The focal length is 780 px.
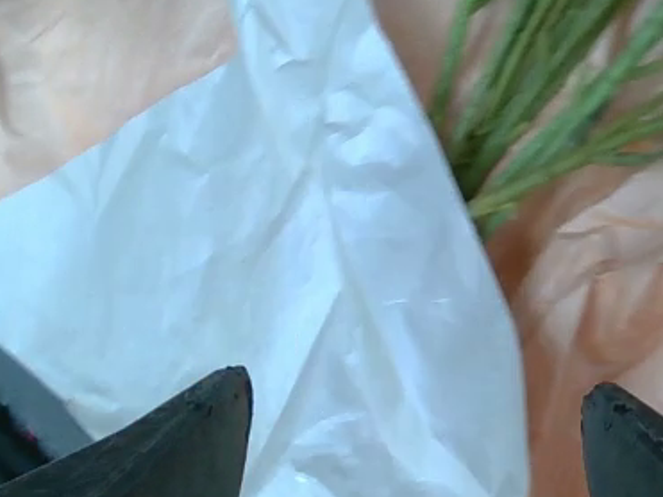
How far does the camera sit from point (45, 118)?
411mm

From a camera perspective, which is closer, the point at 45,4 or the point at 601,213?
the point at 601,213

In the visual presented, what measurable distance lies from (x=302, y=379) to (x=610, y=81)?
14.5 cm

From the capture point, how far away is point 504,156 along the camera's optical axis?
0.25 metres

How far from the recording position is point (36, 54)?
1.361 ft

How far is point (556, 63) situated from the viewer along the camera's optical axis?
0.23 meters

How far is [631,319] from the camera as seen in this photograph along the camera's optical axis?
0.22 meters

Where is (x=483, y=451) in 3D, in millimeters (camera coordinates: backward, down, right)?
(-223, 60, 45)

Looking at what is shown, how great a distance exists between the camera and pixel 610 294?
0.729 ft

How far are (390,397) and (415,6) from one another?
0.14m

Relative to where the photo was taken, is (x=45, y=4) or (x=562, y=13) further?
(x=45, y=4)

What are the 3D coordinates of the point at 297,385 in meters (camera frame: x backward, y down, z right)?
(-0.282, 0.050, -0.012)

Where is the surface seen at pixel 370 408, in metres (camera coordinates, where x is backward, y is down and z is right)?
(-0.252, 0.053, 0.013)

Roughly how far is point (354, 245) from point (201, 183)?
0.373ft

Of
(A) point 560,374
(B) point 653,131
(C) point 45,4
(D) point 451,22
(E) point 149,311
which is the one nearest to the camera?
(B) point 653,131

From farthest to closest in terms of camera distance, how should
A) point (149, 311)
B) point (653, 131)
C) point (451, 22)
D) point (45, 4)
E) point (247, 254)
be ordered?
1. point (45, 4)
2. point (149, 311)
3. point (247, 254)
4. point (451, 22)
5. point (653, 131)

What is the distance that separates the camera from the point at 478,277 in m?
0.23

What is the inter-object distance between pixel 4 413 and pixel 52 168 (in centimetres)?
14.2

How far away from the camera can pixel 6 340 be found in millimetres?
389

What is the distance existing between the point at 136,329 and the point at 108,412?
3.9cm

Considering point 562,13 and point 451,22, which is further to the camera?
point 451,22

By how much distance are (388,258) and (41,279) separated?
21.5 cm

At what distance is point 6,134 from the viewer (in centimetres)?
42.5
